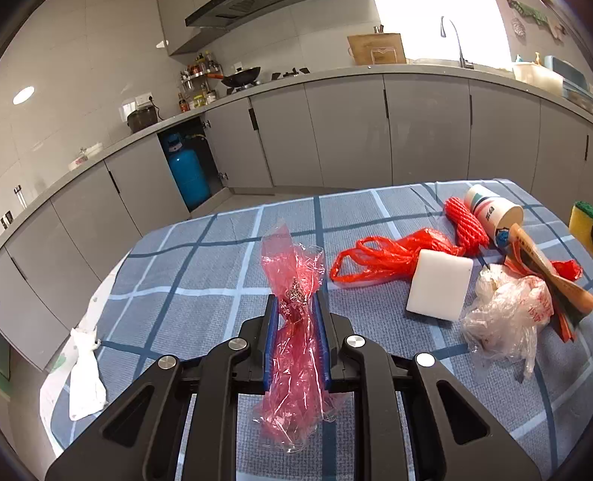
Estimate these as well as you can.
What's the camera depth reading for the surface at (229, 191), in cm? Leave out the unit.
183.0
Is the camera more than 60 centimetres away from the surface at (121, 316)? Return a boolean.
false
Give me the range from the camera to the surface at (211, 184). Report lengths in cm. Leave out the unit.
181.6
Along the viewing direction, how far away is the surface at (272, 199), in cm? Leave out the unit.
161.7
